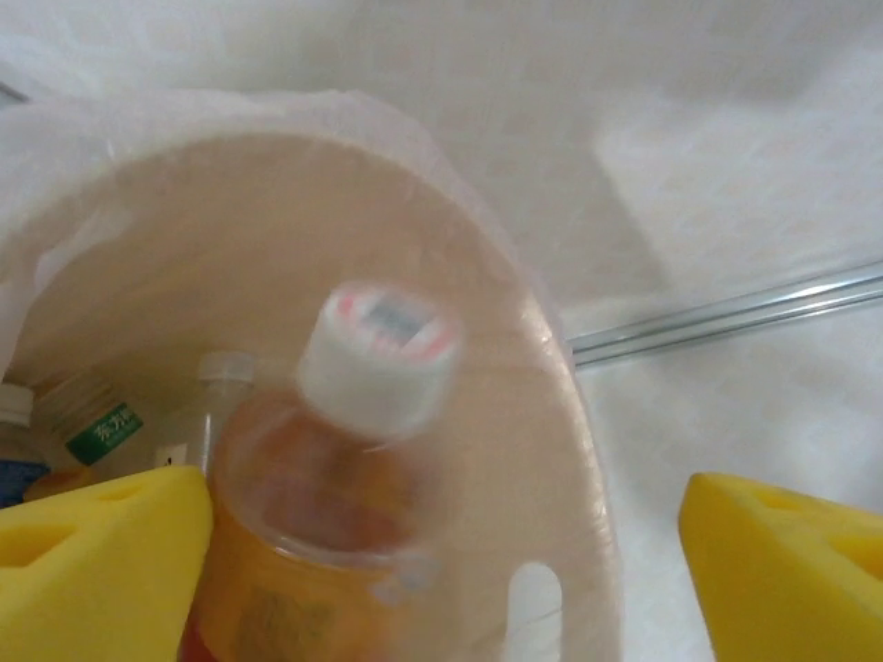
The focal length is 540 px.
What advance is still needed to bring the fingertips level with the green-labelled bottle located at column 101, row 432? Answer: Looks like 17.4 cm.
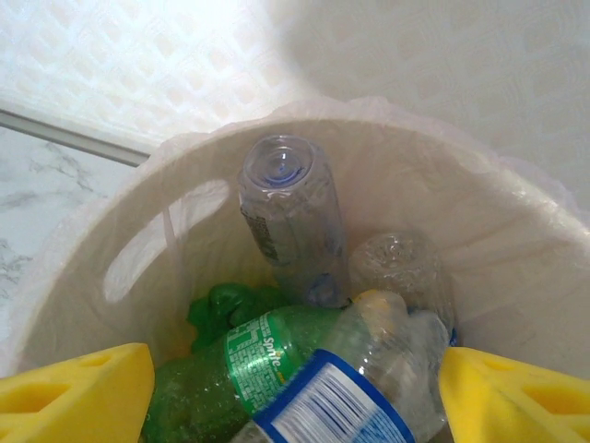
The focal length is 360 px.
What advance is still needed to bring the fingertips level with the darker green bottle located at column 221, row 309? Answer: Looks like 13.3 cm.
